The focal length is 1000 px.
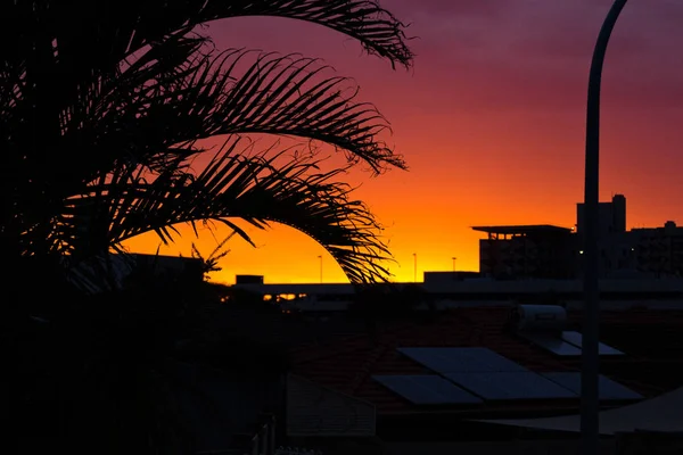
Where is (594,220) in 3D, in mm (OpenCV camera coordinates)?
(2849, -83, 11289)

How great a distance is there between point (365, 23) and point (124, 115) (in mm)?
1713

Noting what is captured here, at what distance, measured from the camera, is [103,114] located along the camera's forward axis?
577 centimetres

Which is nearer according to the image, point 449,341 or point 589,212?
point 589,212

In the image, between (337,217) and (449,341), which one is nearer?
(337,217)

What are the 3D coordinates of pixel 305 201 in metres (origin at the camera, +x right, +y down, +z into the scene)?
(-0.22, -0.16, 6.19)

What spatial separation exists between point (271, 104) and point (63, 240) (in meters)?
1.50

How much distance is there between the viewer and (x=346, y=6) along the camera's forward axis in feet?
20.0

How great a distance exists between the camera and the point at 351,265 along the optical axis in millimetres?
6500

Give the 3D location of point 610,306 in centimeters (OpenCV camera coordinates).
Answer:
(1923, 565, 7169)

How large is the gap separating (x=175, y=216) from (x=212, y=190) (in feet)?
0.83

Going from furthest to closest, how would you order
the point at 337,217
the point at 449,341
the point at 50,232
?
the point at 449,341 > the point at 337,217 > the point at 50,232

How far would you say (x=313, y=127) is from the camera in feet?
20.8

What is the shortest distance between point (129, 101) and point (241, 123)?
0.82 meters

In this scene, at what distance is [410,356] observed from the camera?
35.4 metres

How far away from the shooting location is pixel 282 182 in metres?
6.01

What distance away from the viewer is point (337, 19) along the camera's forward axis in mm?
6168

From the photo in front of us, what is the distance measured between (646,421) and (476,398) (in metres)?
7.47

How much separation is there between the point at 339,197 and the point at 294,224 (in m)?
0.34

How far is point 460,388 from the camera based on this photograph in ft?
105

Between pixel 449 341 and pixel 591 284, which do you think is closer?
pixel 591 284

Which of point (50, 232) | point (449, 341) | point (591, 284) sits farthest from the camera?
point (449, 341)

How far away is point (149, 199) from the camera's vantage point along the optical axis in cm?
502
